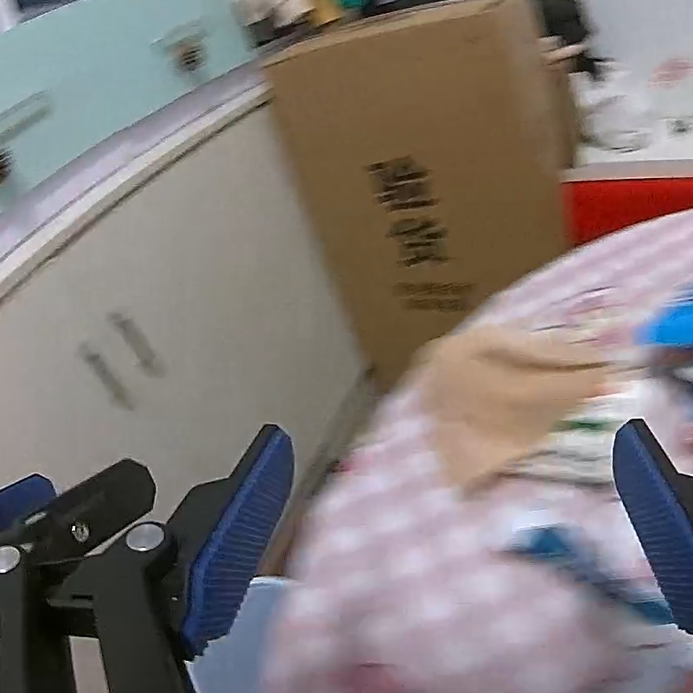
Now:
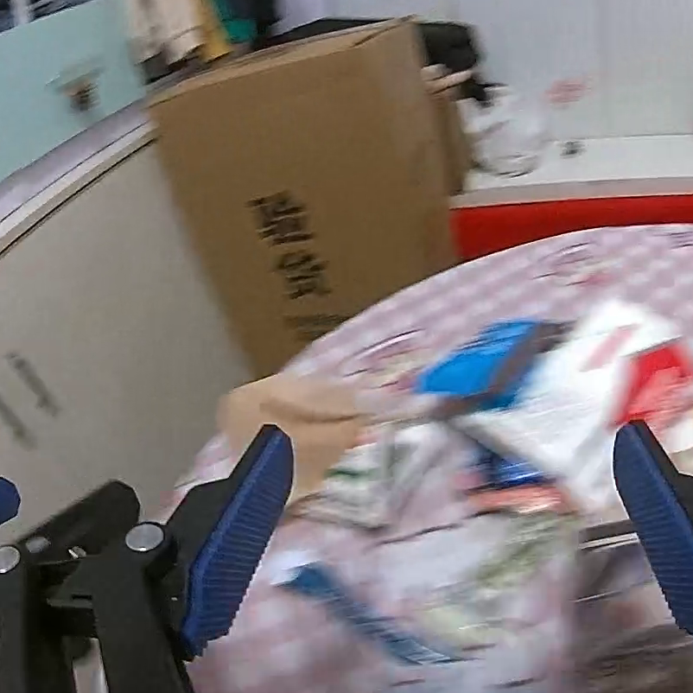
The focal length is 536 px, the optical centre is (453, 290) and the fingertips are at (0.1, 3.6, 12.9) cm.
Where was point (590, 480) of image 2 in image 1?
out of view
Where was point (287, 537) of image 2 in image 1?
[500, 500]
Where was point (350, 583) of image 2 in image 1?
[582, 544]
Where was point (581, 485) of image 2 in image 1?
out of view
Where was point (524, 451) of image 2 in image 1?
out of view
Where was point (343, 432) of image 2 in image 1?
[578, 381]
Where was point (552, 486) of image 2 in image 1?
out of view
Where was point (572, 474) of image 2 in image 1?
out of view
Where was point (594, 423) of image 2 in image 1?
out of view
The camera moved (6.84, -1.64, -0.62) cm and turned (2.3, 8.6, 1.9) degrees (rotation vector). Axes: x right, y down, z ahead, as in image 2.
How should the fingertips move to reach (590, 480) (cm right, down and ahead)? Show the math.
In image 1: out of view, so can't triangulate
Depth by eye ≈ 20.9 cm
Right of the camera ≈ 5.7 cm
Down from the camera ≈ 7.9 cm
From the fingertips = (right, down, depth) - fingertips = (5.7, 7.9, 20.9) - (0.1, 3.6, 12.9) = (5.6, 4.3, 8.0) cm
Would the fingertips close on that exact spot? no
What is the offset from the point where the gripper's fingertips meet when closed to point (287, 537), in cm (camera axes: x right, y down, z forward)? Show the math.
In image 1: (500, 500)
Lens distortion: too large to triangulate
Depth by eye ≈ 22.1 cm
Right of the camera ≈ -7.7 cm
Down from the camera ≈ 11.5 cm
From the fingertips = (right, down, depth) - fingertips = (-7.7, 11.5, 22.1) - (0.1, 3.6, 12.9) = (-7.8, 7.9, 9.2) cm
Would the fingertips close on that exact spot? no
